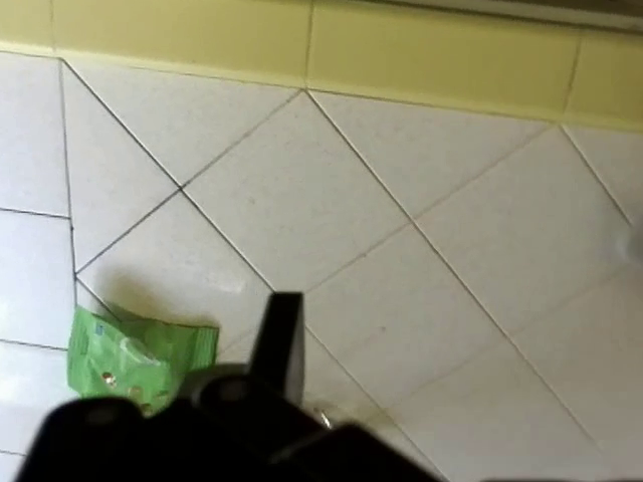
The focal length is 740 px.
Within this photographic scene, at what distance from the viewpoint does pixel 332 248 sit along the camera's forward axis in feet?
1.608

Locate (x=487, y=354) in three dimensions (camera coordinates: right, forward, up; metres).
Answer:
(0.116, 0.506, -0.079)

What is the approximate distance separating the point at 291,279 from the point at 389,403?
0.119 m

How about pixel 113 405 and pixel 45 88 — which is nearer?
pixel 113 405

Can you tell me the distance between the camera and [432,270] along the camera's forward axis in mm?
486

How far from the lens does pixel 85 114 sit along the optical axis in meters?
0.474

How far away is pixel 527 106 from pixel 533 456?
0.263 metres

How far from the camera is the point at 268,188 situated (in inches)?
18.84

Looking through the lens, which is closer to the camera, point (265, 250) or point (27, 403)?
point (265, 250)

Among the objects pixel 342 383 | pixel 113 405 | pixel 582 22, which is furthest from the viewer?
pixel 342 383

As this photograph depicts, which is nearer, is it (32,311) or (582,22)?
(582,22)

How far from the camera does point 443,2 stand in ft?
1.461

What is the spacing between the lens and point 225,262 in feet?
1.662

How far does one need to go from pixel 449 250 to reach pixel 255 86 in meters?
0.161

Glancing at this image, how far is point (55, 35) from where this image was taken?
44.9cm

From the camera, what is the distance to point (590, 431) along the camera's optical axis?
0.520 m

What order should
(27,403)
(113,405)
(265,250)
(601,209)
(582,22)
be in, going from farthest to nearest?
1. (27,403)
2. (265,250)
3. (601,209)
4. (582,22)
5. (113,405)

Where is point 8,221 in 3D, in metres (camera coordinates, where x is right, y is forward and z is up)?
(-0.213, 0.517, 0.013)

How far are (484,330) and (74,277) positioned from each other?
0.289 m

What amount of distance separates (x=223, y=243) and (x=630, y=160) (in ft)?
0.869

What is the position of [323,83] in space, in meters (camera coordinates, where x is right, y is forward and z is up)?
(0.001, 0.441, 0.094)

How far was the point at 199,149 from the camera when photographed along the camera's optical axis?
474 mm

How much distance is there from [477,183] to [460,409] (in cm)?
17.4
